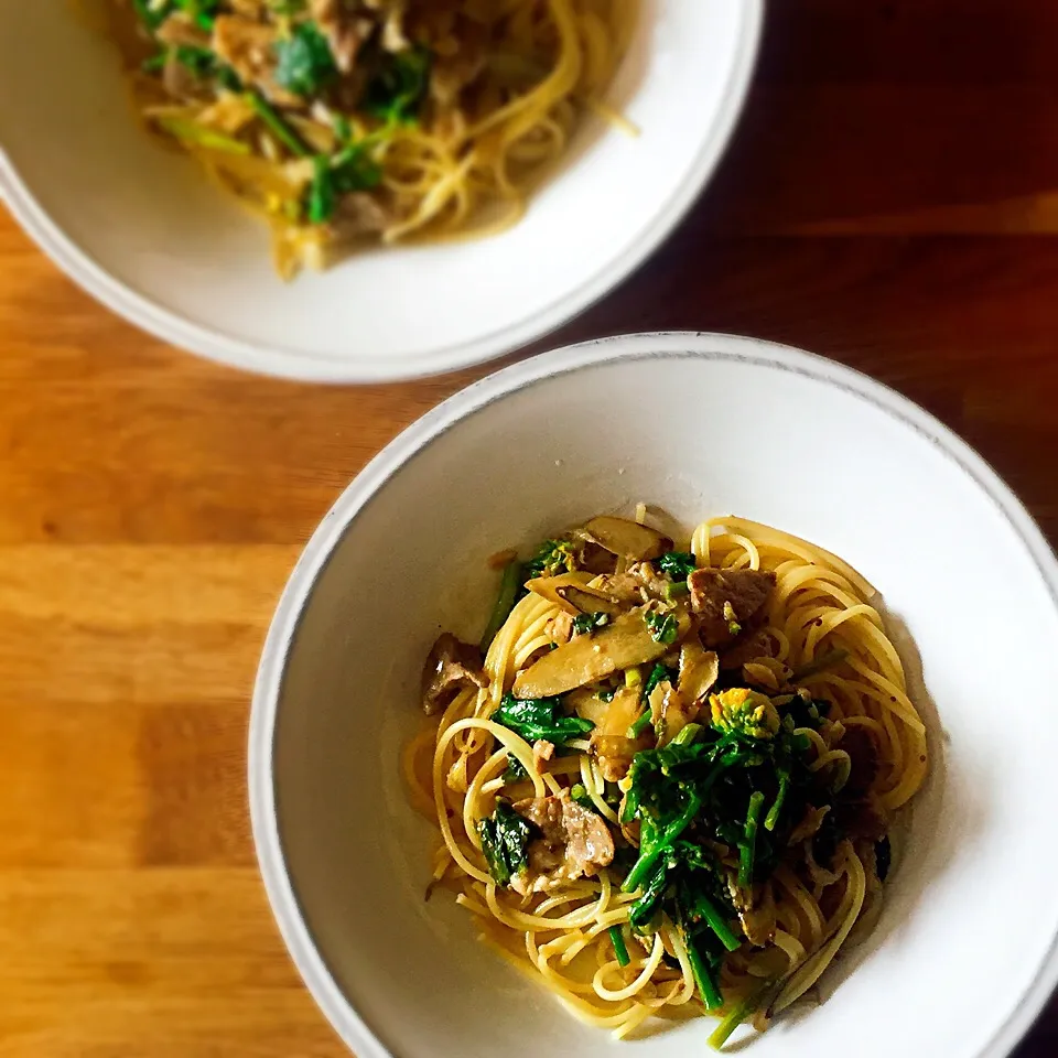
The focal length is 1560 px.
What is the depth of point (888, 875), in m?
0.401
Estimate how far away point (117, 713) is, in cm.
42.3
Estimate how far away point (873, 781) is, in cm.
40.2
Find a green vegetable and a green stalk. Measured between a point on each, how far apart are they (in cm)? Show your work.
Green vegetable: at (540, 720), depth ≈ 40.3 cm
Green stalk: at (749, 841), depth ≈ 37.9 cm
Offset across the image ≈ 5.7 cm
Depth offset = 40.3 − 37.9 = 2.4 cm
Total distance = √(offset across the image² + depth offset²) = √(5.7² + 2.4²) = 6.2 cm
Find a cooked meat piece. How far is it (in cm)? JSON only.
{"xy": [562, 843], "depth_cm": 39.9}
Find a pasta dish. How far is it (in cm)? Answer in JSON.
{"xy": [668, 769], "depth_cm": 37.7}
